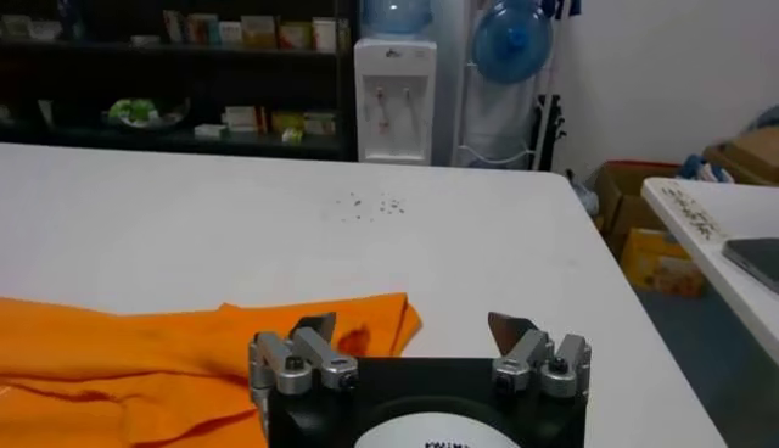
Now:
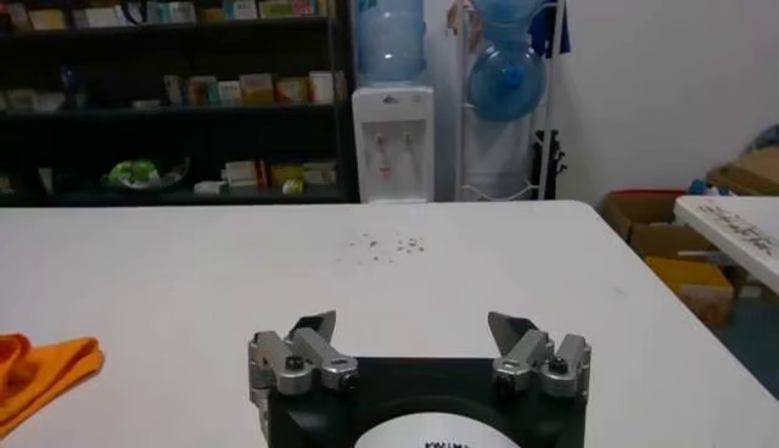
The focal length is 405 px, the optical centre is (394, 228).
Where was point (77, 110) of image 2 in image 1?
[74, 41]
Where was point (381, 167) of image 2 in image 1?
[380, 122]
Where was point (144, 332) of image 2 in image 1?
[145, 271]
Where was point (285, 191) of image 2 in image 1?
[284, 140]
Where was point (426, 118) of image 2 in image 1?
[428, 75]
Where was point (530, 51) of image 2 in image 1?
[538, 12]
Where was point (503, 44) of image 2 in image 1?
[512, 2]
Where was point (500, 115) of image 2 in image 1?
[503, 76]
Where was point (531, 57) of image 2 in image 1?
[539, 18]
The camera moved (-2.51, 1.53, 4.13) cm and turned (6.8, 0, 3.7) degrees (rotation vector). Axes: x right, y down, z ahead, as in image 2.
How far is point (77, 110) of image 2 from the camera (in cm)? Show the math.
Match in image 1: (74, 41)
Lens distortion: small
With the camera's turn undone = (74, 41) rotated by (-6.8, 0, -3.7) degrees = (78, 116)
Parallax in y = 116 - 110 = 6 px, too small to triangulate
Depth by eye: about 170.2 cm
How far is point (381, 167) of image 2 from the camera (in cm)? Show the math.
Match in image 1: (380, 122)
Lens distortion: small
With the camera's turn undone = (380, 122) rotated by (-6.8, 0, -3.7) degrees = (375, 173)
Parallax in x = 375 - 381 = -6 px, too small to triangulate
Depth by eye: about 156.2 cm
